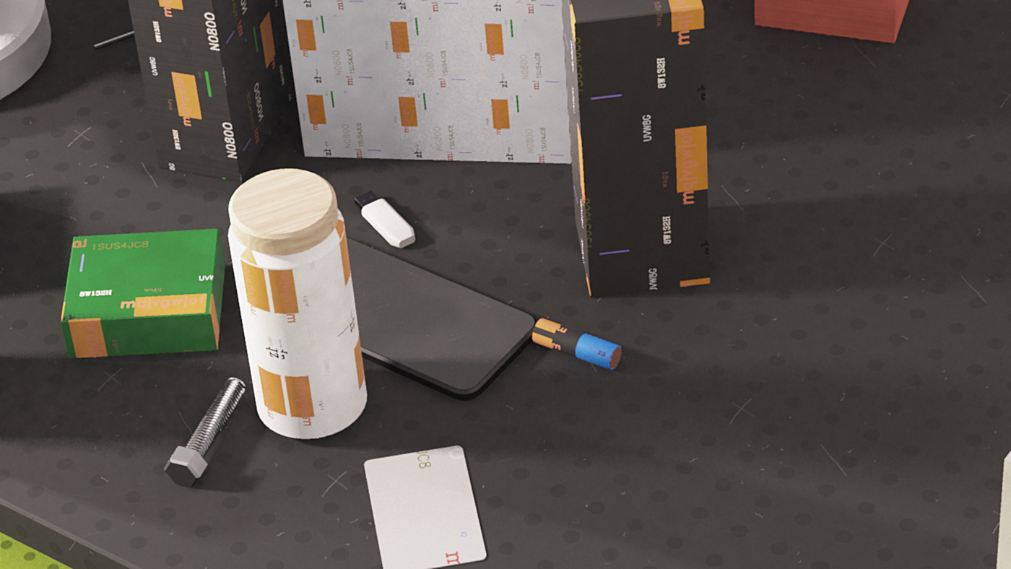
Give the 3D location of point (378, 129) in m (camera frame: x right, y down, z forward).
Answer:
(-0.077, -0.094, 1.765)

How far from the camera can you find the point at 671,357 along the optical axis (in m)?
1.634

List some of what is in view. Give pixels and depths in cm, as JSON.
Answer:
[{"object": "jar", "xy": [297, 303], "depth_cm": 152.9}]

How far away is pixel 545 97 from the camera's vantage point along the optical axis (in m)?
1.733

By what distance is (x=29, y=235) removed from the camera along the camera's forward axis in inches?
68.81

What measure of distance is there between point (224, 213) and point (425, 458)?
0.249 m

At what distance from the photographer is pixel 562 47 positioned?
1.706 meters

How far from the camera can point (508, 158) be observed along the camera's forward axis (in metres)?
1.768

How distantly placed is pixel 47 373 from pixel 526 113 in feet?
1.063

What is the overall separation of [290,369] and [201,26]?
0.807ft

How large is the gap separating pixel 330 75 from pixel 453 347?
204 millimetres

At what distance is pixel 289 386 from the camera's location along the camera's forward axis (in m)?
1.570

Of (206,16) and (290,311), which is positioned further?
(206,16)

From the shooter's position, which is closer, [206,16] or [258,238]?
[258,238]

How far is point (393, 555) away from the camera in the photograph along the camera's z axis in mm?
1533

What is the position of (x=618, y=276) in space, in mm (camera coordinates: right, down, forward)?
(64, -5, 1665)

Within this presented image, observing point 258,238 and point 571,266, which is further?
point 571,266

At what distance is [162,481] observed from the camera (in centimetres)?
158.6
